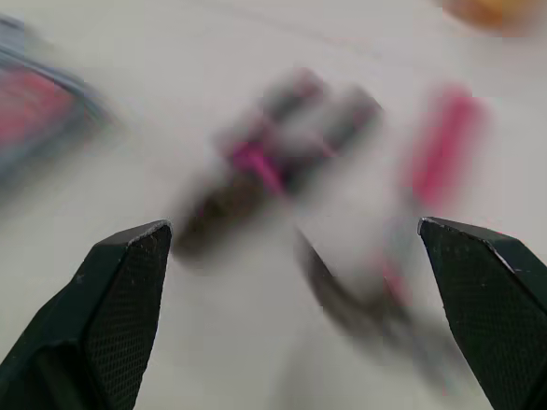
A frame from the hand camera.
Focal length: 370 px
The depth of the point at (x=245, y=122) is 240 mm.
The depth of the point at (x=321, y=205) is 193 mm.
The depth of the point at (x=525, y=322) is 63 mm.
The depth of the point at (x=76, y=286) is 63 mm.
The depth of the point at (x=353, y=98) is 257 mm.
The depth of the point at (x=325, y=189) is 201 mm.
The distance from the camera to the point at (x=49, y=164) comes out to 201 mm.
